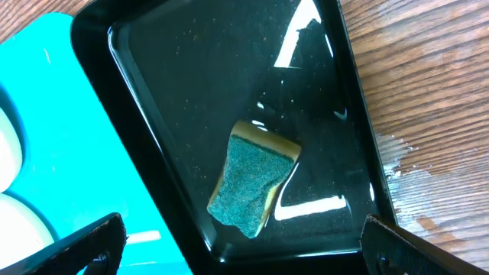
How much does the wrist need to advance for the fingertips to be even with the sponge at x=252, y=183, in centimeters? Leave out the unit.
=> 9.6
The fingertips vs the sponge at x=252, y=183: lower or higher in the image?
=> lower
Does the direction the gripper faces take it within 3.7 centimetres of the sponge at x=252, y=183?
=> no
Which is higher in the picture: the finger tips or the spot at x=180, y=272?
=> the finger tips
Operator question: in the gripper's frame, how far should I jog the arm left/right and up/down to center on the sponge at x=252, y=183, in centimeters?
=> 0.8 to the right and 4.8 down
